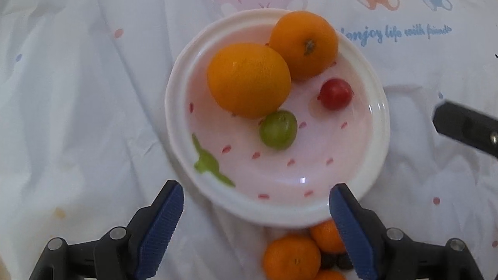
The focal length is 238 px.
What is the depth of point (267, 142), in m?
0.19
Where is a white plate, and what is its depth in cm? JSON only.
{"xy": [370, 170], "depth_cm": 18.6}
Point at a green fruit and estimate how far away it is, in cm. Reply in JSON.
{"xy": [277, 130], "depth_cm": 18.4}
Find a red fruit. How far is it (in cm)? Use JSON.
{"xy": [336, 94], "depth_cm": 20.1}
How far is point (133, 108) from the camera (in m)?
0.18
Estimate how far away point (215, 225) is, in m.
0.17
